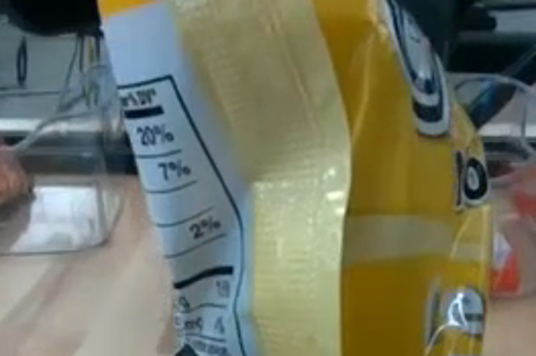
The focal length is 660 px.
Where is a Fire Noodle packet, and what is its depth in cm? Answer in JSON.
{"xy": [306, 145], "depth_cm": 6.5}
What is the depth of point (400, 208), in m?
0.068
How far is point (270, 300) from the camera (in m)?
0.071
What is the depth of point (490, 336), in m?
0.376
